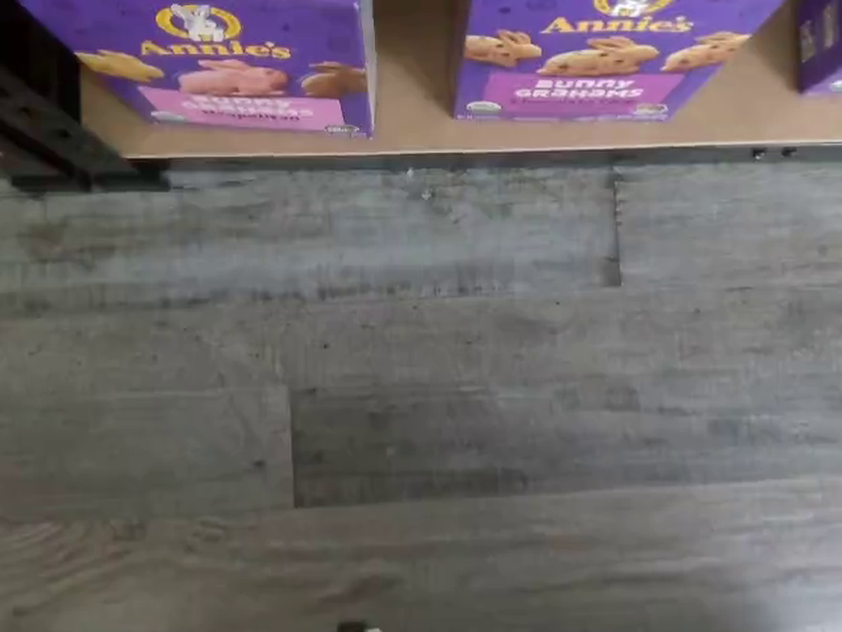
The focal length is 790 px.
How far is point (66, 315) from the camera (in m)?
0.56
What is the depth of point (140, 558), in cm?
55.1
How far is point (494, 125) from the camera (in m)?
0.51
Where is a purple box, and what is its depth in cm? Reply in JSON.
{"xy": [542, 59], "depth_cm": 40.5}
